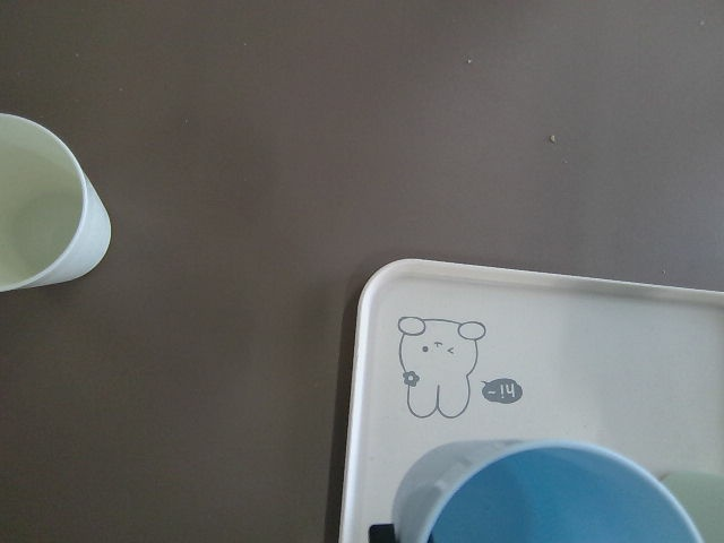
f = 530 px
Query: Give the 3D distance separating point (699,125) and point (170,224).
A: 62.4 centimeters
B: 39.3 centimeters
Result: B: 39.3 centimeters
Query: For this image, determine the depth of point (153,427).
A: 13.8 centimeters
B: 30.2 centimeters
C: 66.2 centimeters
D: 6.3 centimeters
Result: B: 30.2 centimeters
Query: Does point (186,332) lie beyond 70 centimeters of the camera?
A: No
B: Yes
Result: A: No
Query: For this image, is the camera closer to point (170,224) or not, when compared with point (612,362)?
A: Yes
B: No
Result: A: Yes
